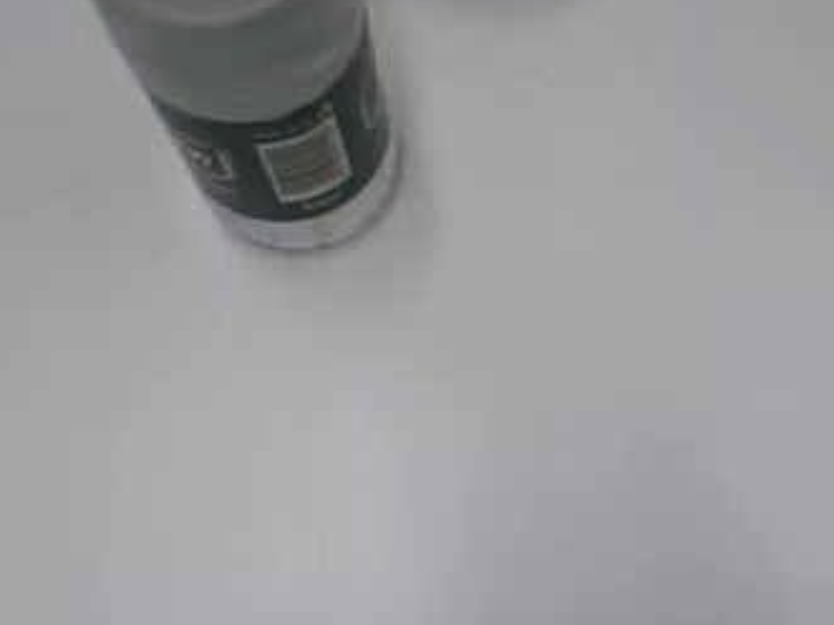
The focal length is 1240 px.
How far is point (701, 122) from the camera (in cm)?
38.2
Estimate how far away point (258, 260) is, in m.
0.370
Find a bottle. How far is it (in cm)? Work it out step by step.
Pixel: (238, 26)
Edge pixels: (150, 97), (371, 48)
Span in the image = √((371 - 150)² + (97 - 48)²) = 226 px
True span ≈ 5.4 cm
Depth = focal length × true span / span in the image = 1240 × 5.4 / 226 = 29.6 cm
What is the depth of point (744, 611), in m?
0.349
